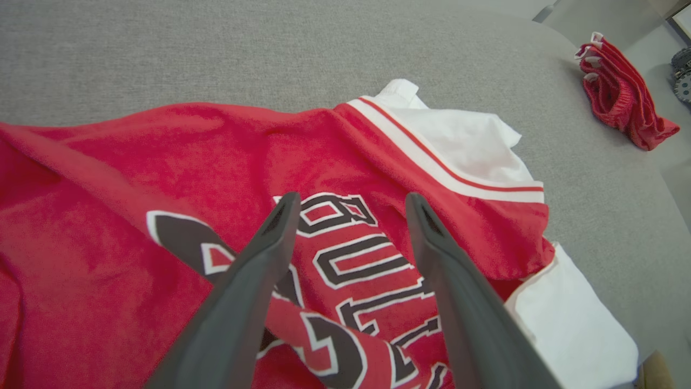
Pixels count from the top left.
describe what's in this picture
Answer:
a gripper is held over a red shirt with black and white lettering and white trim, spread on a grey surface, with another bit of red fabric off to the upper right.
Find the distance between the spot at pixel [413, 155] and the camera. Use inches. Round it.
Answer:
7 inches
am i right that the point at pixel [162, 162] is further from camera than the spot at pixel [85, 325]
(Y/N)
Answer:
Y
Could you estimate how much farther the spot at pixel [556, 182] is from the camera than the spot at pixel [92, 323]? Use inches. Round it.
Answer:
6 inches
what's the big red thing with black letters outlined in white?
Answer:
it's a red shirt, like a sports top.
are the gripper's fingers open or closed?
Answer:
open, with a gap between them
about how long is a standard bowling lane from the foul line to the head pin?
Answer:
it's about 60 feet, or roughly 18 metres.
